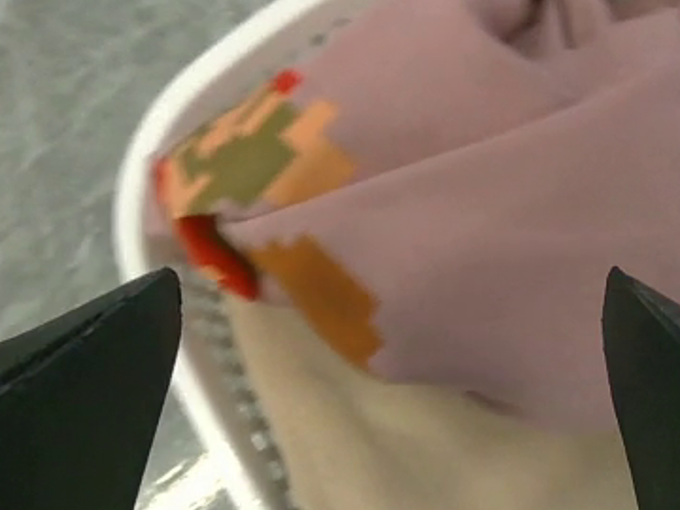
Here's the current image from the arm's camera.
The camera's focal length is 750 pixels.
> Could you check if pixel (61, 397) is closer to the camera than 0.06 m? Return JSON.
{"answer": false}
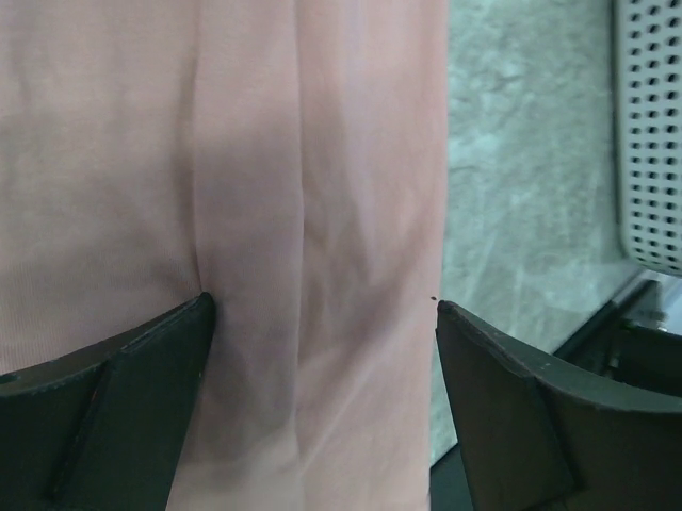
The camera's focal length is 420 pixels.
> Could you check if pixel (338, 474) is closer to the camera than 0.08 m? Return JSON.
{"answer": false}
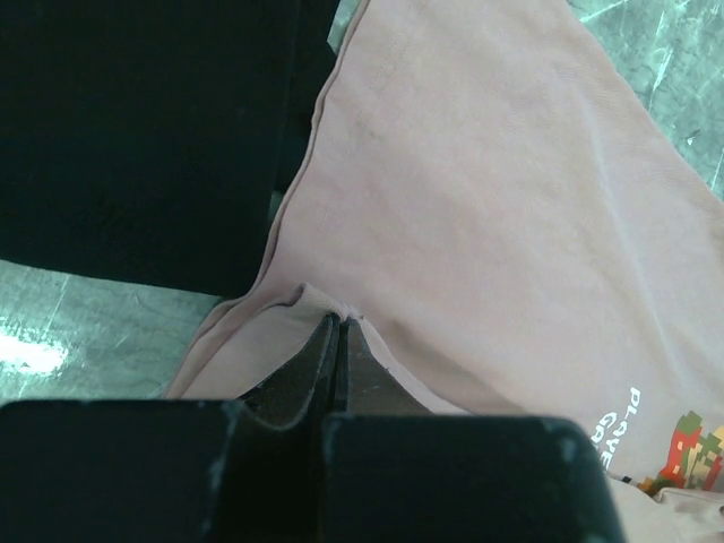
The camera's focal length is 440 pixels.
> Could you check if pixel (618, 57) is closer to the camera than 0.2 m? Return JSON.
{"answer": false}
